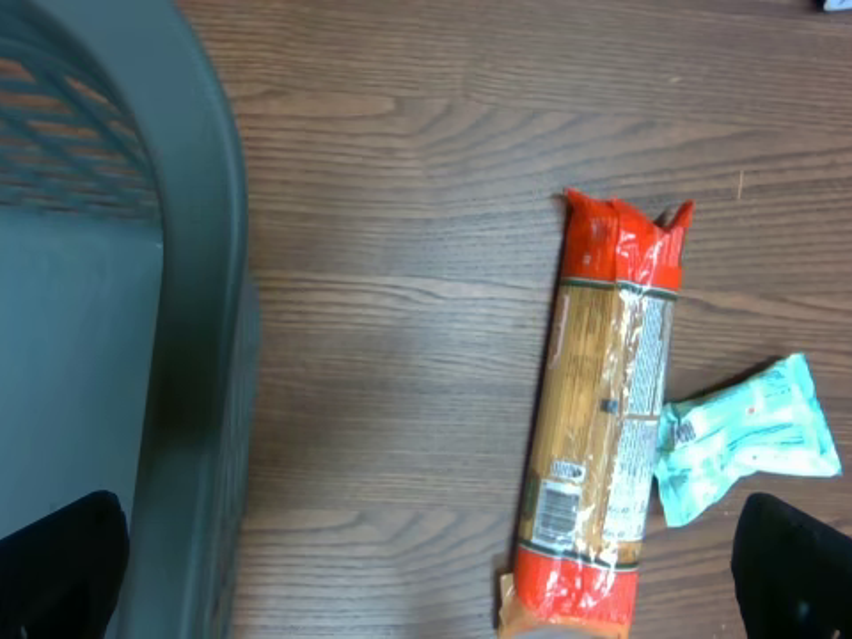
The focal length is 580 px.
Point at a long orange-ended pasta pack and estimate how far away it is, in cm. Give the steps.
Location: (570, 584)
Edge pixels: (539, 411), (657, 428)
Size in the image = √((657 − 539)² + (428 − 411)²) = 119 px
Actual size ≈ 7.5 cm
Depth = focal length × actual size ÷ size in the image = 580 × 7.5 ÷ 119 = 36.6 cm
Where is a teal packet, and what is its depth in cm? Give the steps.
Location: (751, 428)
Edge pixels: (655, 468), (823, 412)
Size in the image = √((823 − 655)² + (468 − 412)²) = 177 px
Actual size ≈ 12.0 cm
Depth = focal length × actual size ÷ size in the image = 580 × 12.0 ÷ 177 = 39.3 cm
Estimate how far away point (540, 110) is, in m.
0.403
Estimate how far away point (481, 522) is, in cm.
40.5
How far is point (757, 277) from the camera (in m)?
0.418
